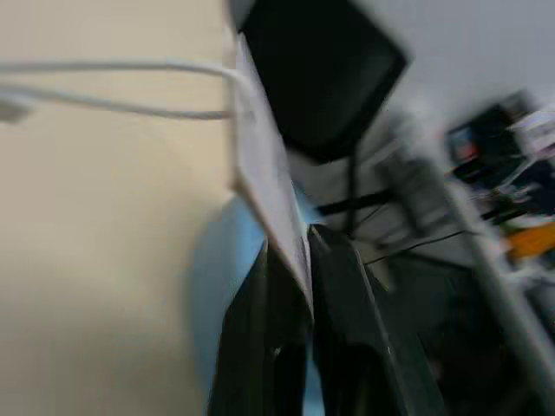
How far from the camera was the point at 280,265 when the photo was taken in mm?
68

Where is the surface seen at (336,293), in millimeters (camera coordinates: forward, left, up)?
(63, -12, -16)

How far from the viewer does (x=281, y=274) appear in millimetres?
67

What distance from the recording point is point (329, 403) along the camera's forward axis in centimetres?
6.4

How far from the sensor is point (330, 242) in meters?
0.075

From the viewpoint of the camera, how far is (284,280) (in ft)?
0.215

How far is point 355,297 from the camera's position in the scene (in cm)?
6.2

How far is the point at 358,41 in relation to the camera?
0.808 meters

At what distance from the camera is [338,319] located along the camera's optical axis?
5.9cm

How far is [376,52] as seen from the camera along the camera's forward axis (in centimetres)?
82.8
